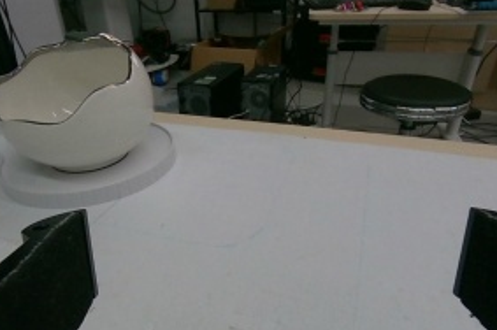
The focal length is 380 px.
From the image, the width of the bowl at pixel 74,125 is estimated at 12.4 centimetres.
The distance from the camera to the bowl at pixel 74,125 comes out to 29.4 centimetres.
